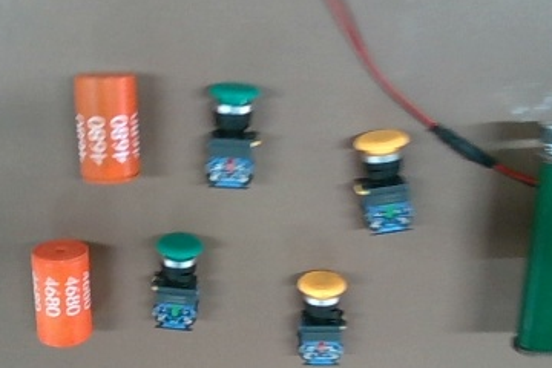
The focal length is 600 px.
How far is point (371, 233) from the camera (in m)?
0.50
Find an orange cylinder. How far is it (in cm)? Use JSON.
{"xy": [106, 97], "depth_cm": 43.5}
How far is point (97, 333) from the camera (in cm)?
54.2
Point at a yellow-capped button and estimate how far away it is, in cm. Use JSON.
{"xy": [318, 284], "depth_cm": 49.2}
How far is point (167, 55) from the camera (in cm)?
46.0
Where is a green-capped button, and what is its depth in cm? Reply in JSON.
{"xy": [178, 246], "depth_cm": 48.6}
